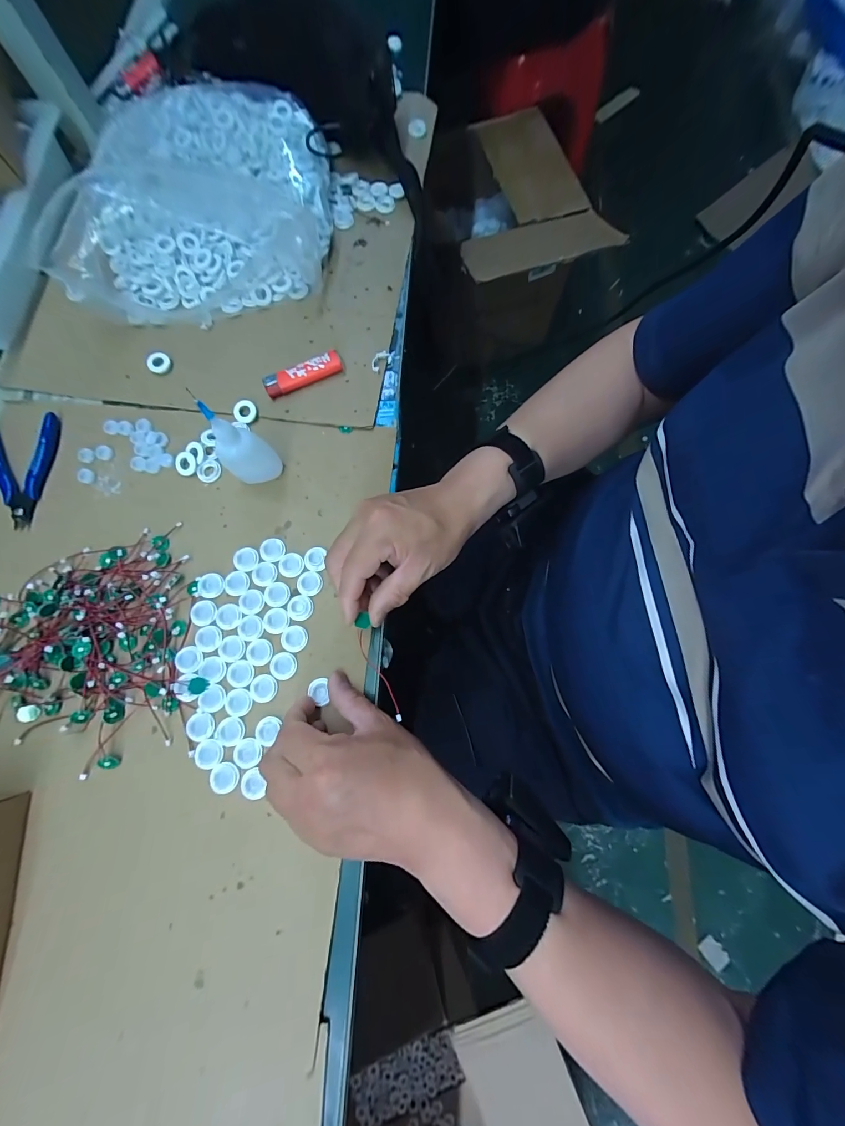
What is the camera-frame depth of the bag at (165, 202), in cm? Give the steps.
Edges: (34, 230), (333, 228)
Physical span across the line of sight ≈ 32.5 cm
Apparent span = √((333 − 34)² + (230 − 228)²) = 299 px
Focal length ≈ 380 px
Depth = focal length × physical span ÷ apparent span = 380 × 32.5 ÷ 299 = 41.3 cm
